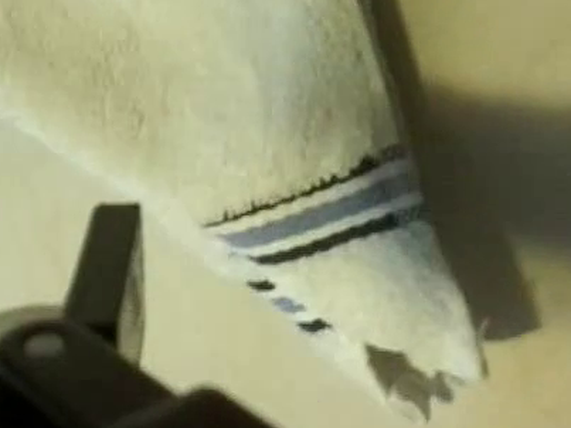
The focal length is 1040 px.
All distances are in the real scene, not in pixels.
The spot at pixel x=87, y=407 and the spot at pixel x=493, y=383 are 203 mm apart.
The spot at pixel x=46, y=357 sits 112 mm from the camera.
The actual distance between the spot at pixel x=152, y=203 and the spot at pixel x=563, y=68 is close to 105 mm.
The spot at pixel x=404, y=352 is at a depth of 251 mm.
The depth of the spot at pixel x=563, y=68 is 247 mm.
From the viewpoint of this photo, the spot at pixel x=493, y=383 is 291 mm away.
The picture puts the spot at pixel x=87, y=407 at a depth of 104 mm.
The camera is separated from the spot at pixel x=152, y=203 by 261 mm.
